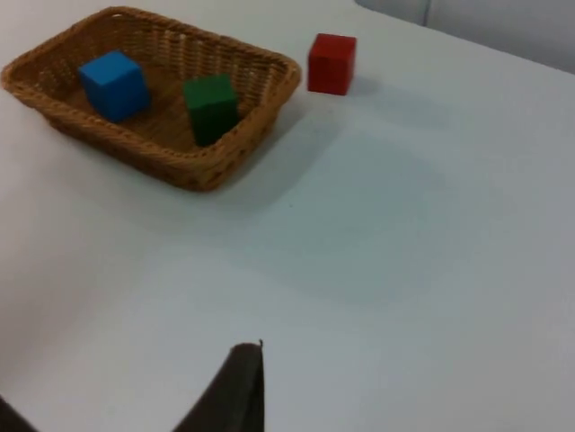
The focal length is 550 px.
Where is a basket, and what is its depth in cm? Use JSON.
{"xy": [208, 176], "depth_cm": 53.2}
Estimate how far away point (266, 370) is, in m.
0.424
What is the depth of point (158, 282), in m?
0.482
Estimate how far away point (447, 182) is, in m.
0.558
